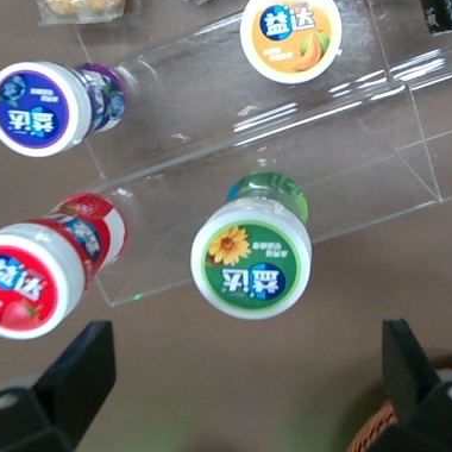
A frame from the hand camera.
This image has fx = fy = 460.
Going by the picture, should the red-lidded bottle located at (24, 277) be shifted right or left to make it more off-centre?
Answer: Left.
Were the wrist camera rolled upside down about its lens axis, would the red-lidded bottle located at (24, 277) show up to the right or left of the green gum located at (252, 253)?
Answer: Right.
